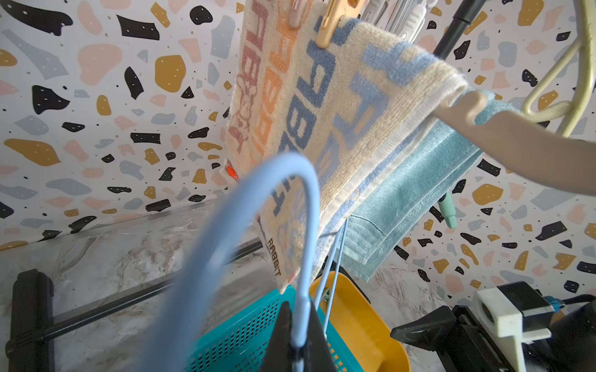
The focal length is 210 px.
Input: Quick one: point column 488, row 218 or the RABBIT towel at column 322, row 97, which is farther out from the camera?
Output: point column 488, row 218
Input: Quick one: the orange clothespin at column 335, row 23 or point column 139, row 216, which is farther out from the camera?
Output: point column 139, row 216
Input: Quick one: point column 173, row 179 or point column 315, row 228, which is farther out from the camera?
Output: point column 173, row 179
Input: How far back from the lens is point column 471, row 41? In meters, please. A rough figure will do.
Output: about 0.54 metres
